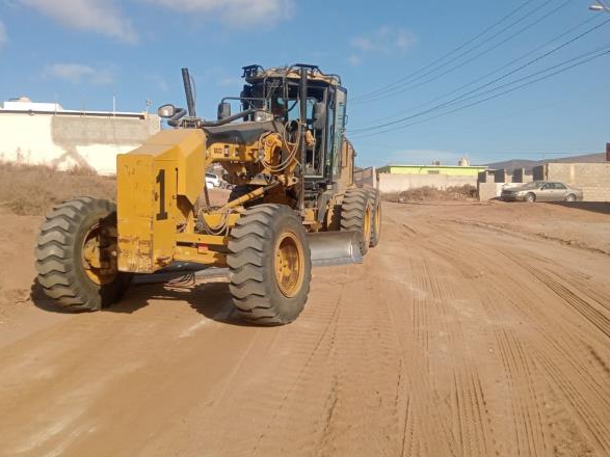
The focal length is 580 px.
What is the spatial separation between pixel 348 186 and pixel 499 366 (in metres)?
8.62

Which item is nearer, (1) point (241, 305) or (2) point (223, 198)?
(1) point (241, 305)

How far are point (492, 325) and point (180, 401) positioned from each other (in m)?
3.46

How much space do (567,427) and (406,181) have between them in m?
49.4

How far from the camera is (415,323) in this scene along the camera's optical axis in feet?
19.9

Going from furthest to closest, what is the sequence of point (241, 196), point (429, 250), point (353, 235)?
point (429, 250) → point (353, 235) → point (241, 196)

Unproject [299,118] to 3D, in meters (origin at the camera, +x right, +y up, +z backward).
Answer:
(-0.08, 1.66, -8.77)

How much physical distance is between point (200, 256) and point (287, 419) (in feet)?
8.79

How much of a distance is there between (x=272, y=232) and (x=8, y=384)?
2.65 metres

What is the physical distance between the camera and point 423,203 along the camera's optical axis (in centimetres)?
3726

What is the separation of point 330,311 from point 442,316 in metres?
1.24

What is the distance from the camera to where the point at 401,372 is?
460 cm

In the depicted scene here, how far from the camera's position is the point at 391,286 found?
806 cm

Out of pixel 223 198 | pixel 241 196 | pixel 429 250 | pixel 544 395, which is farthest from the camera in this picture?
pixel 223 198

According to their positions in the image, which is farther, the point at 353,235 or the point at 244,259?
the point at 353,235

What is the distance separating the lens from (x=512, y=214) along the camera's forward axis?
24608mm

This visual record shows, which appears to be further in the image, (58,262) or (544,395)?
(58,262)

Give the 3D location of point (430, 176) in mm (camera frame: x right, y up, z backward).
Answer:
(11544, 4818, -53199)

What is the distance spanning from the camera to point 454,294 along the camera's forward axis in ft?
24.8

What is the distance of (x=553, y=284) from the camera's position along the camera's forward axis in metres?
8.27

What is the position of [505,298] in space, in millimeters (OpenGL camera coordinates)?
(2532, -885, -7310)

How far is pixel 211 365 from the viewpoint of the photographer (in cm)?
473

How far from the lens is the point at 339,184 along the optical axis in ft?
37.8
